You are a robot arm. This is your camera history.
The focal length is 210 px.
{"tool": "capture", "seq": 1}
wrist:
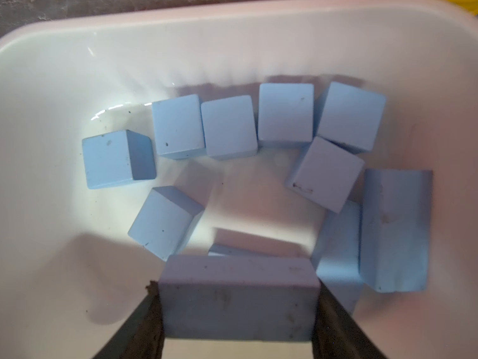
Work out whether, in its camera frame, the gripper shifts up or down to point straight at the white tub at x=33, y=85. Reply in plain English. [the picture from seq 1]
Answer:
Should be up.
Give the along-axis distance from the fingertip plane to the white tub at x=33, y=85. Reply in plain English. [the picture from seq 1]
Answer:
About 61 millimeters along the axis.
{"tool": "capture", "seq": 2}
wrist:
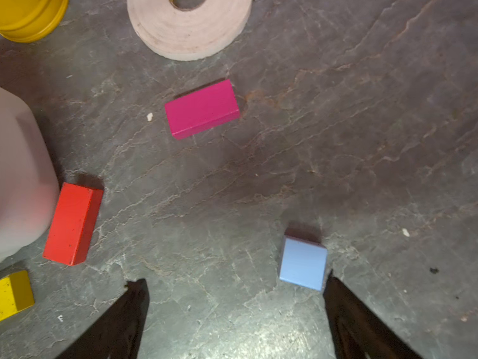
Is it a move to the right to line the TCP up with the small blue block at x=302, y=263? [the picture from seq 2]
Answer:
yes
